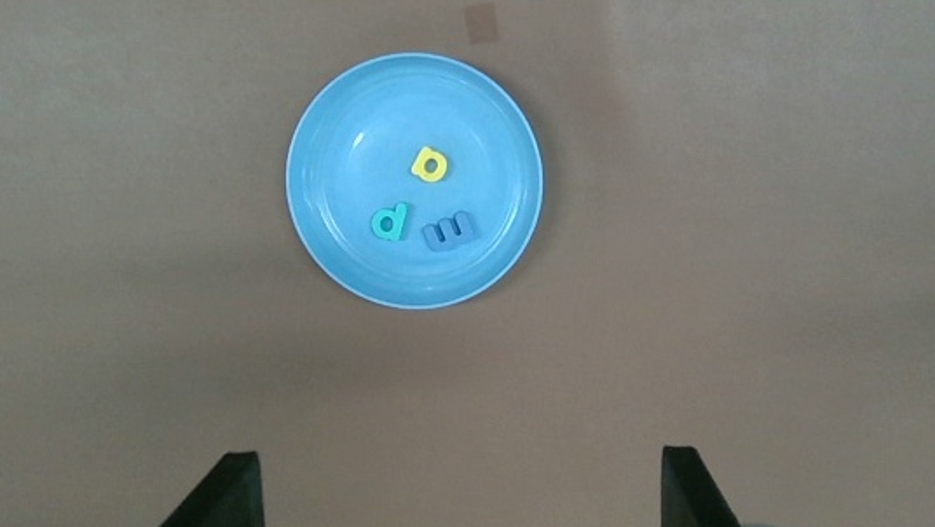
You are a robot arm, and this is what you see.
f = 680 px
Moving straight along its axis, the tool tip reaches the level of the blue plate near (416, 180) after 38.2 cm.
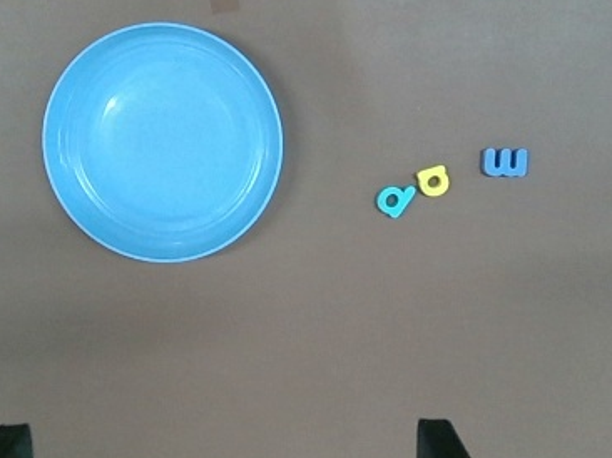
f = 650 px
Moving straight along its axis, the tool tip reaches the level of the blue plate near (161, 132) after 39.6 cm.
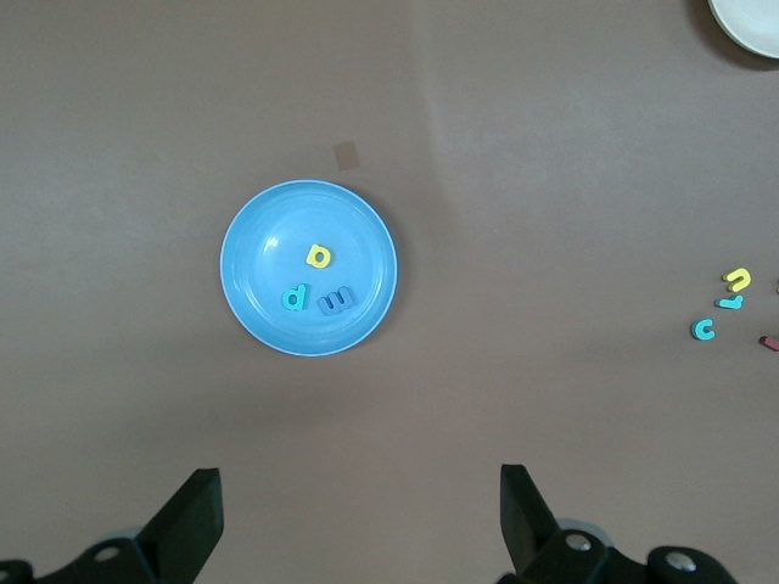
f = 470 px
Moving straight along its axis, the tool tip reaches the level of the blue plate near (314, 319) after 39.0 cm.
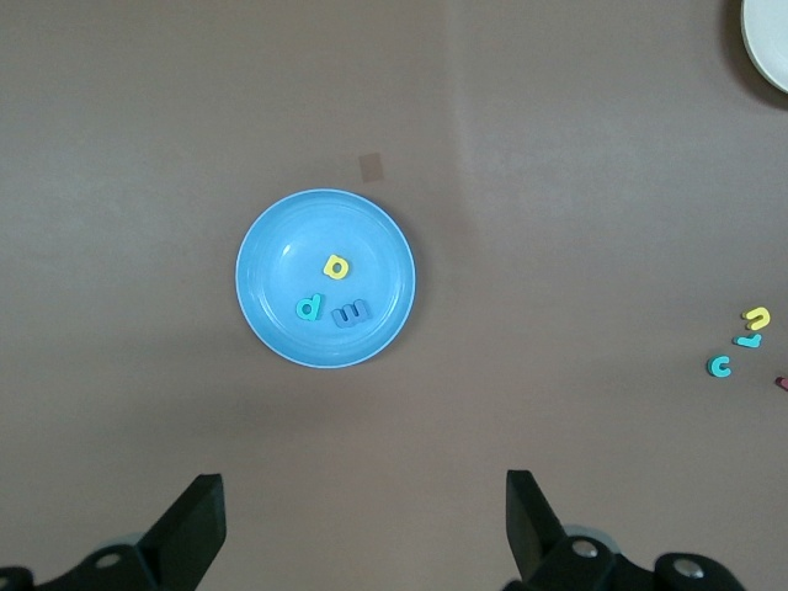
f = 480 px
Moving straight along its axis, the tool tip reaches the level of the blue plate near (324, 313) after 38.7 cm.
